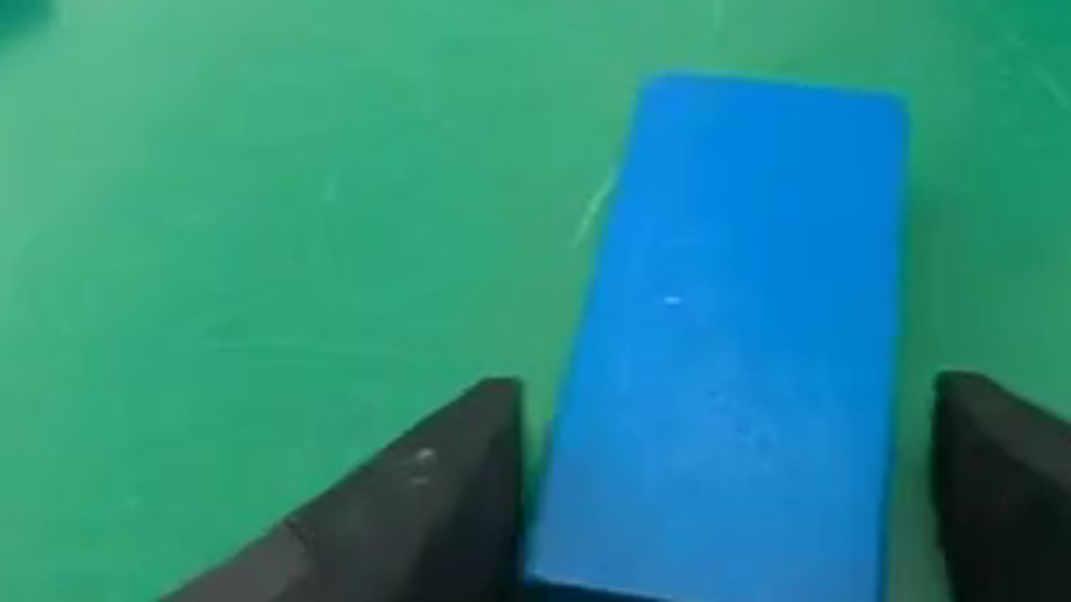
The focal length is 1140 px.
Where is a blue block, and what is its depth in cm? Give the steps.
Pixel: (715, 495)
Endpoints: (574, 354), (890, 393)
Apparent span = √((890 − 574)² + (393 − 354)²) = 318 px
True span ≈ 2.8 cm
Distance = focal length × true span / apparent span = 1140 × 2.8 / 318 = 10.0 cm
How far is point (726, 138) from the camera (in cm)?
11.9
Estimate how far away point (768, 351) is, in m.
0.101
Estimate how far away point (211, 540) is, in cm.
10.9
